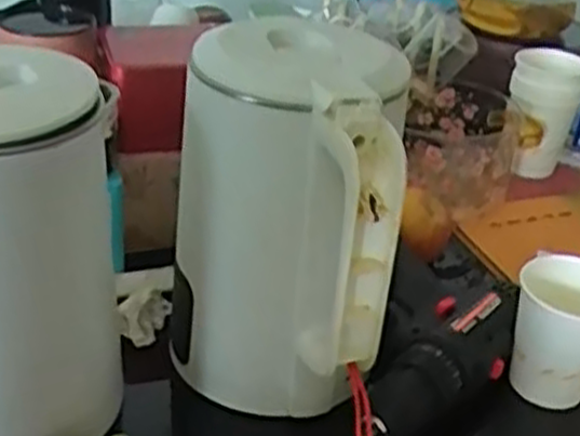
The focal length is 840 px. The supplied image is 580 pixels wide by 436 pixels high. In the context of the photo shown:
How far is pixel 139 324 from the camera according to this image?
0.593 meters

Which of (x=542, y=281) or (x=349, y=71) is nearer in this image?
(x=349, y=71)

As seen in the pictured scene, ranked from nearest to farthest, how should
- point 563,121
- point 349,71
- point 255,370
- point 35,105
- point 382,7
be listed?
point 35,105, point 349,71, point 255,370, point 563,121, point 382,7

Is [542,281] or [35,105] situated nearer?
[35,105]

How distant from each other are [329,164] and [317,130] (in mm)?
20

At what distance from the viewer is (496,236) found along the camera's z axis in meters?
0.768

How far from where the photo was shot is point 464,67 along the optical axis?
907 millimetres

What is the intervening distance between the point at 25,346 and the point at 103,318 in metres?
0.056

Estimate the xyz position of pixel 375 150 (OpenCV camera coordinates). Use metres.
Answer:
(0.045, -0.035, 0.442)

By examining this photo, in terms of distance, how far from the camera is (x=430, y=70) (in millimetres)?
931

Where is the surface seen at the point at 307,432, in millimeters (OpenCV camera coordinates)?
(11, 140, 548)

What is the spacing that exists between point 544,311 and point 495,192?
22.0 centimetres

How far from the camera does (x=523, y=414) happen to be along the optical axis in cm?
59.2

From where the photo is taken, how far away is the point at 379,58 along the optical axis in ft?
1.591

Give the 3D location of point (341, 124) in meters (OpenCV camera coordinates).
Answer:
(0.027, -0.048, 0.432)

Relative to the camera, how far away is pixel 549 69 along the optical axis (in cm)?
81.3

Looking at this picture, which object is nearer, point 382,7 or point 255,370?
point 255,370

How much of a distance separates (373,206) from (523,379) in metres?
0.213

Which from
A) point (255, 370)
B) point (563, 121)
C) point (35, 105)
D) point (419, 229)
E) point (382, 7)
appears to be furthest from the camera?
point (382, 7)

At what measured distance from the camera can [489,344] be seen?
564 mm

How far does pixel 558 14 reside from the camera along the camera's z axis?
949 mm

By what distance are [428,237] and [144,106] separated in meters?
0.247

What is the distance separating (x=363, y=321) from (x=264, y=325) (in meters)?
0.082
